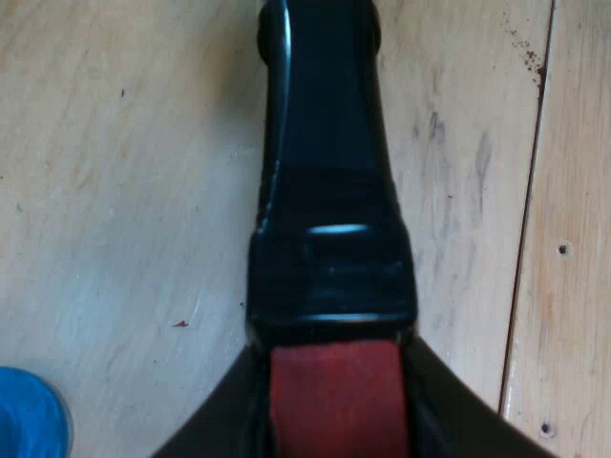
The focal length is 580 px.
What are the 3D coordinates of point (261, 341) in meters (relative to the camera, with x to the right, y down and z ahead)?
(-0.008, 0.016, 0.093)

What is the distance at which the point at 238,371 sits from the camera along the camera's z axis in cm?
9.7

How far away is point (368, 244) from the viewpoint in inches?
3.76

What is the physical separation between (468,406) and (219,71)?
207 mm

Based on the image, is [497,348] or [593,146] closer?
[497,348]

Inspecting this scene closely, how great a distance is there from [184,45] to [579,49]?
7.00 inches

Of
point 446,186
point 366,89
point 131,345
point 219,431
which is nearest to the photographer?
point 219,431

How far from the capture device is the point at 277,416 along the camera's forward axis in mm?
87

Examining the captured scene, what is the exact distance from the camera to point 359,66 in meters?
0.110

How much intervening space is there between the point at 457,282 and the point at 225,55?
0.140 metres

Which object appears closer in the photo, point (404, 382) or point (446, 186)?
point (404, 382)

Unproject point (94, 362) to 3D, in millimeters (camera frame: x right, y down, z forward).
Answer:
(-81, 44, 214)

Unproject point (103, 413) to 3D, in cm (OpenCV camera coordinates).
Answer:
(-7.5, 6.1, 20.9)

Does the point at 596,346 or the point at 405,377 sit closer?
the point at 405,377

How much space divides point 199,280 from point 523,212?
13.5cm

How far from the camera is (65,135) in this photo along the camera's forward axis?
0.242 meters

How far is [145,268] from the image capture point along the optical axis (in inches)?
8.90

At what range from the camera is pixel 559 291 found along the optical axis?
23.0 cm

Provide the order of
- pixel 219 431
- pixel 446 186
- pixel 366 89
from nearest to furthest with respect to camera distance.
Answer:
pixel 219 431 < pixel 366 89 < pixel 446 186

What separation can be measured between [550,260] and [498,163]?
4.6cm

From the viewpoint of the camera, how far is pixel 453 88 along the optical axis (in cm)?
25.7

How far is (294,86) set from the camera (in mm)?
108

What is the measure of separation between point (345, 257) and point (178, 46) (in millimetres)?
197
